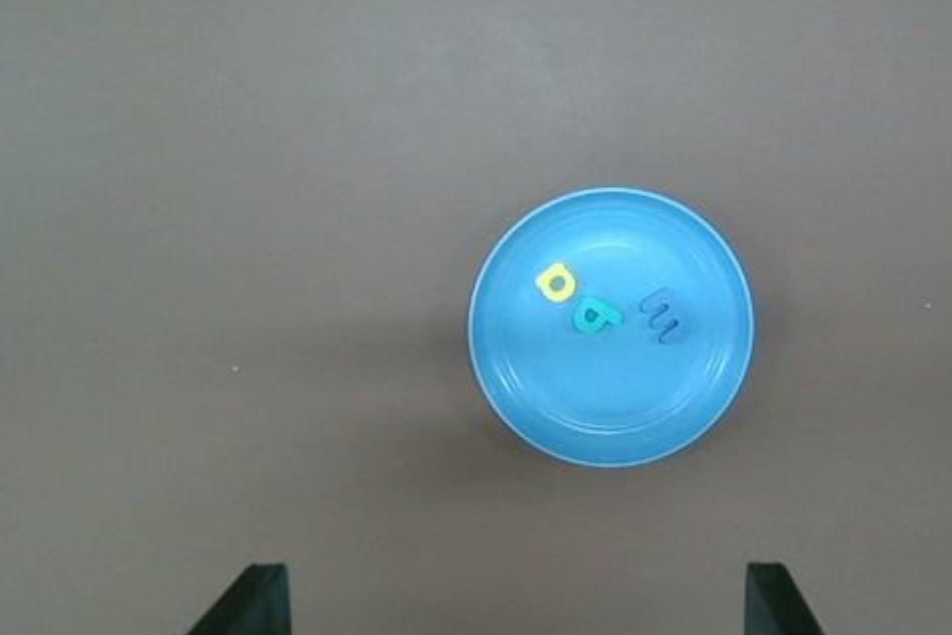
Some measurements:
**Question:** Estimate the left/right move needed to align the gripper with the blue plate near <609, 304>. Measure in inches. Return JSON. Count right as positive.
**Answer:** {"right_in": 1.5}

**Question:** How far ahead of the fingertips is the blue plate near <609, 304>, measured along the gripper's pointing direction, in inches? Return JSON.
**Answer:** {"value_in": 15.4}

